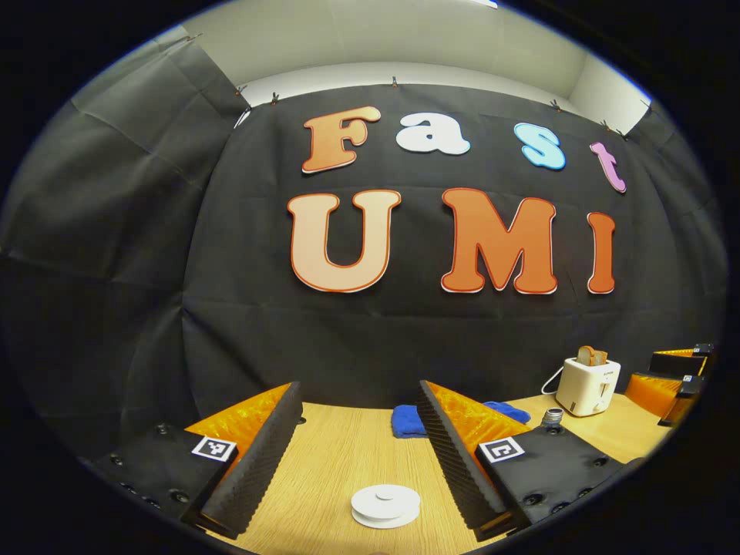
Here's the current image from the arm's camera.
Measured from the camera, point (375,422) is 0.540 m away.
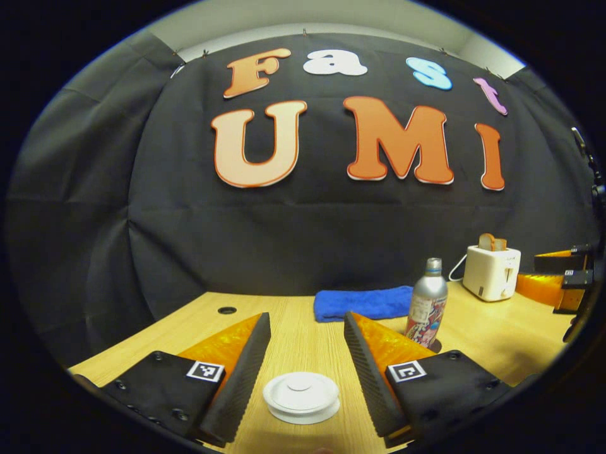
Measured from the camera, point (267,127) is 0.559 m away.
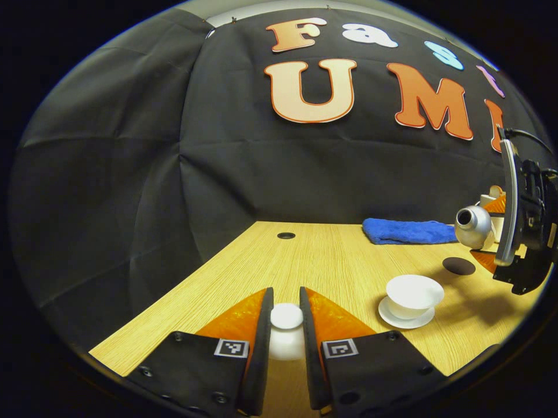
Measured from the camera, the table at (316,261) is 0.398 m away.
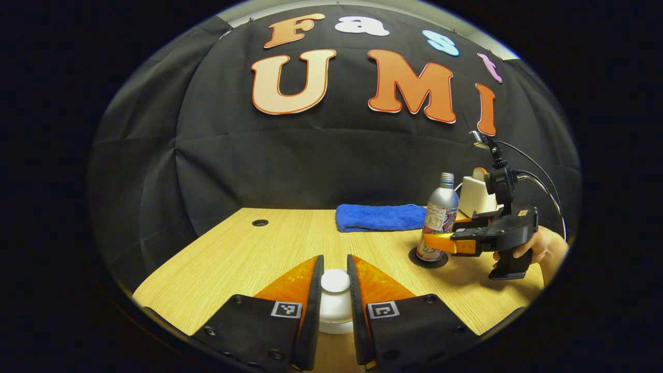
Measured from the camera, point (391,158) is 0.540 m away.
